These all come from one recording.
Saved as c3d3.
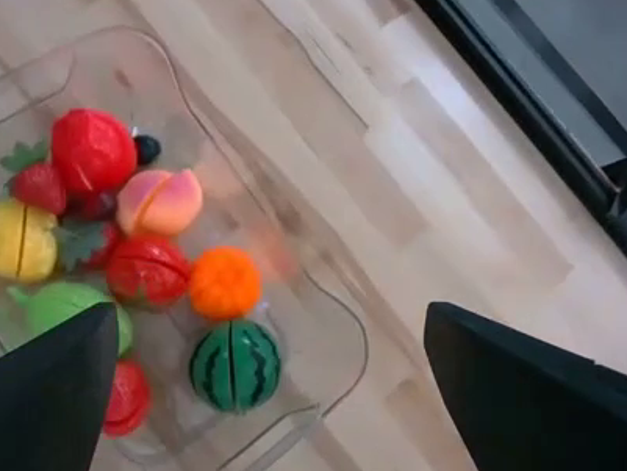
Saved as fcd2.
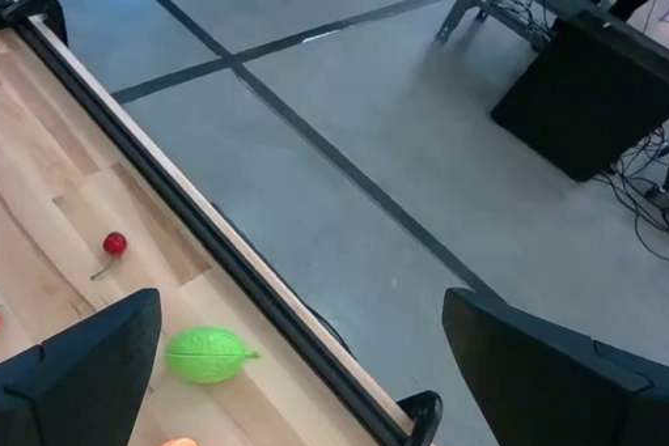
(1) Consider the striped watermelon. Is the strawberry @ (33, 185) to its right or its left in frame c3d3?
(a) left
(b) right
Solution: (a)
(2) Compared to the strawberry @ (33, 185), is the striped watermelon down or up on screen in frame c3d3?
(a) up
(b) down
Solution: (b)
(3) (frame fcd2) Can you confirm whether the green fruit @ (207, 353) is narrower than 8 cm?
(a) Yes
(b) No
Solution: (a)
